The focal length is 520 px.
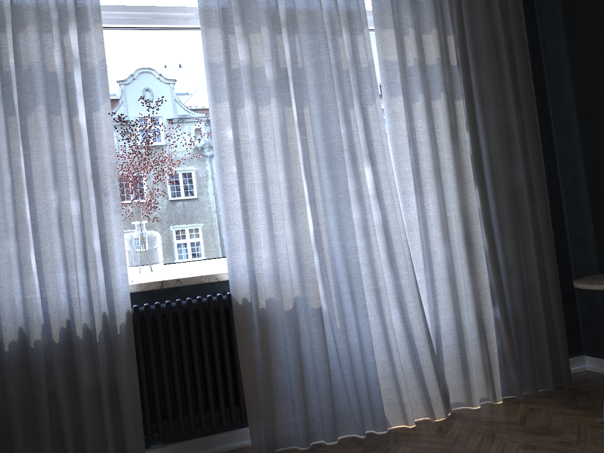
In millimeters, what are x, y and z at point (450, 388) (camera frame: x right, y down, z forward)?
(755, 782, 2664)

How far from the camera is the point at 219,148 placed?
7.89 ft

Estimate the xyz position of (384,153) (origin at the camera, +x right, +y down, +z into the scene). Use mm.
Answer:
(410, -407, 2605)

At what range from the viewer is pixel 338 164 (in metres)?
2.51

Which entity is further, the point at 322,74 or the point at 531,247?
the point at 531,247

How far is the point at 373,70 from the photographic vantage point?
2.66 meters

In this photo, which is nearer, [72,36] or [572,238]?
[72,36]

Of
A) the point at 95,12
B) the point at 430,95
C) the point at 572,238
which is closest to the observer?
the point at 95,12

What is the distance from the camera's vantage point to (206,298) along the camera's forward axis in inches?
95.2

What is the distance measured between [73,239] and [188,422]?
950 millimetres

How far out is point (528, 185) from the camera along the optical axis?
2.81 meters

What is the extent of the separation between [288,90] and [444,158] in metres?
0.88

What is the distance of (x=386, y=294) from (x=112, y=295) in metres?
1.24

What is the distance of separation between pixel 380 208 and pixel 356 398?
2.97 ft

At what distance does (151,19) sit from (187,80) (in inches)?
13.8

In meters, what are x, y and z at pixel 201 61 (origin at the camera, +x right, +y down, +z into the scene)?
(-0.54, -0.93, 2.81)

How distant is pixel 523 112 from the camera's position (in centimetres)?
286

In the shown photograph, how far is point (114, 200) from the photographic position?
2.27 m

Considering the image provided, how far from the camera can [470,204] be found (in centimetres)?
271

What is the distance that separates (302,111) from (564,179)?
5.58 feet

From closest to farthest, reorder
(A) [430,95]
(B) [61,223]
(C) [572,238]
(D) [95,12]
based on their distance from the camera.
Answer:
(B) [61,223]
(D) [95,12]
(A) [430,95]
(C) [572,238]

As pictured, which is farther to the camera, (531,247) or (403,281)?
(531,247)

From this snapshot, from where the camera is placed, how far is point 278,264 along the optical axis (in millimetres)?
2406
